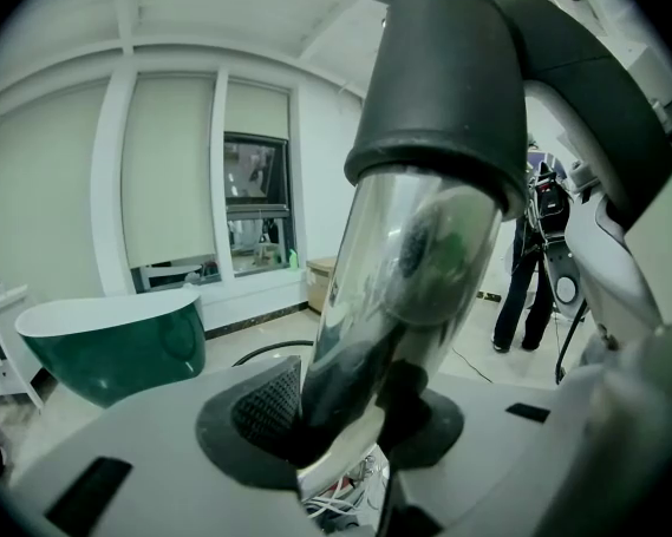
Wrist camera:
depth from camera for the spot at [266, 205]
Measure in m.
around 1.706 m

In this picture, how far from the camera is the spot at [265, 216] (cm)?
around 171.6 cm

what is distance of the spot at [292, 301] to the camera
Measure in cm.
around 178.2 cm

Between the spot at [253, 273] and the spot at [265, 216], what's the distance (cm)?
around 59.4 cm

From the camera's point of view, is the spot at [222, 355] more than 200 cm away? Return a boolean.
false

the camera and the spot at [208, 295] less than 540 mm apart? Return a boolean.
false

